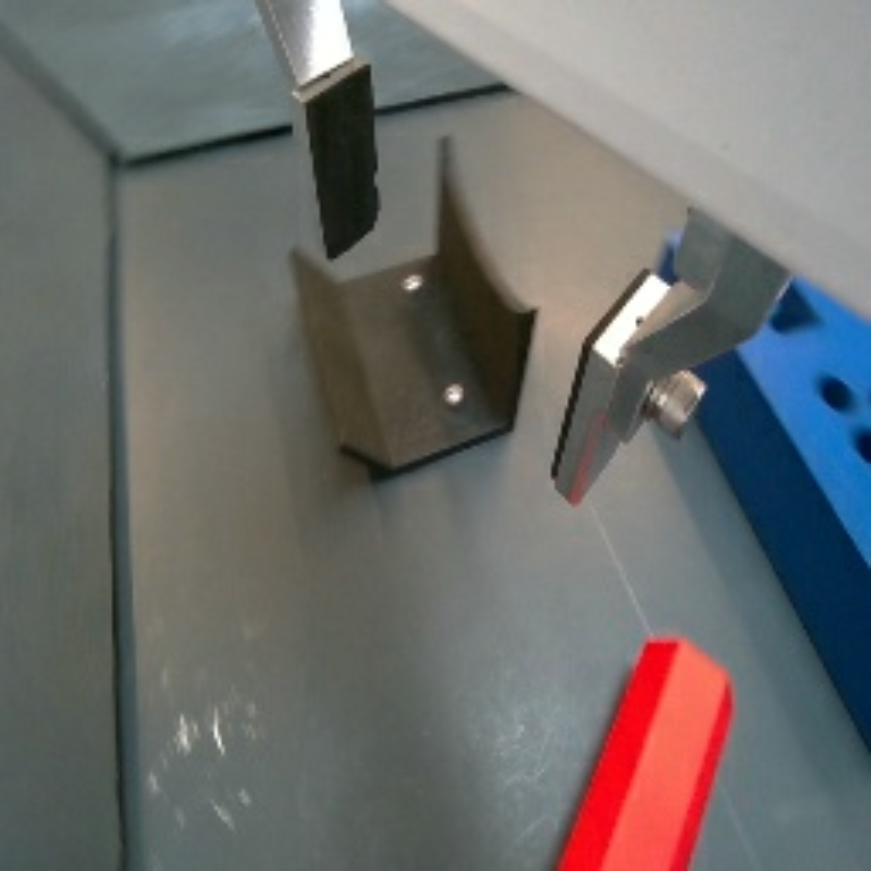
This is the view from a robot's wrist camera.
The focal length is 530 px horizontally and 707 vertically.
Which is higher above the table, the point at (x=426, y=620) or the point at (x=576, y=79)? The point at (x=576, y=79)
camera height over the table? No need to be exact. 0.26 m
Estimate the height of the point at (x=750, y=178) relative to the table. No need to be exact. 0.22 m
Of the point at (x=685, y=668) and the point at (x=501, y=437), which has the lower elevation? The point at (x=501, y=437)
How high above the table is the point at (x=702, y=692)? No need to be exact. 0.04 m
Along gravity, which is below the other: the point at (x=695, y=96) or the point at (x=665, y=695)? The point at (x=665, y=695)
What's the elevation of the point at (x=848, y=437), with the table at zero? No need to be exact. 0.05 m
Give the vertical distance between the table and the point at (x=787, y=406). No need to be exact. 0.05 m
